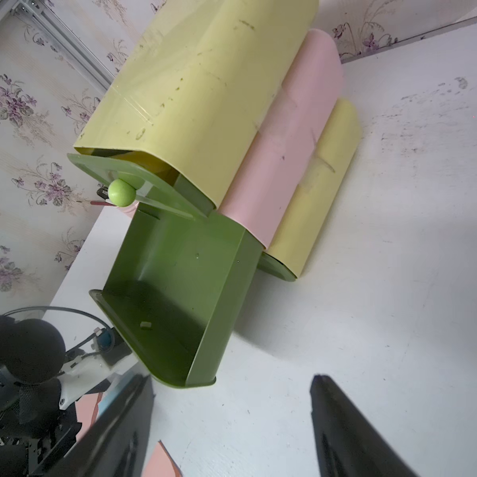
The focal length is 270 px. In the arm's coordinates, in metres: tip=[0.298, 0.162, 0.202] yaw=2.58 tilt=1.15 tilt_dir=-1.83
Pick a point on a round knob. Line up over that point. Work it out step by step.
Round knob: at (120, 189)
Spot straight below the gripper: (355, 416)
Offset right in the picture ~ -0.112 m
Offset up in the picture ~ 0.150 m
Picture right, in the arm's axes = (cos(yaw), sin(yaw)) = (cos(2.58), sin(2.58)) = (-0.846, 0.533)
Picture up, in the arm's axes = (-sin(yaw), cos(yaw)) = (-0.533, -0.846)
Move = offset right * picture right + offset up * picture up = -0.112 * (-0.846, 0.533) + 0.150 * (-0.533, -0.846) = (0.015, -0.187) m
Goal = tip + move = (0.298, 0.162) + (0.015, -0.187) = (0.313, -0.025) m
Distance to move = sqrt(0.015**2 + (-0.187)**2) = 0.188 m
Lined up before the move (within 0.02 m)? 0.188 >= 0.02, so no
